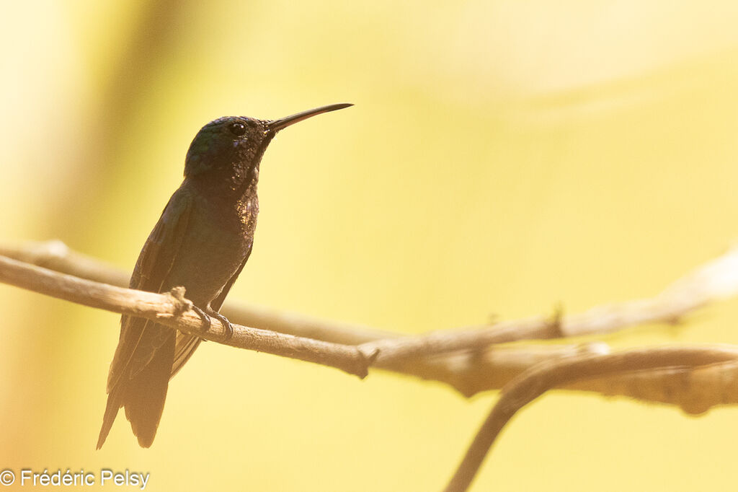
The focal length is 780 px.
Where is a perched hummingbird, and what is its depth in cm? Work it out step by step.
Position in the image: (192, 260)
Endpoints: (100, 447), (254, 119)
Span in pixels = sqrt((254 - 100)^2 + (447 - 119)^2) = 362 px
Actual span ≈ 8.7 cm
Distance = focal length * actual span / span in pixels = 780 * 8.7 / 362 = 18.7 cm
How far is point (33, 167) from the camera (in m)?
0.258
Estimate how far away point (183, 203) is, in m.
0.185
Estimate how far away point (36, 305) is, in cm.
24.8
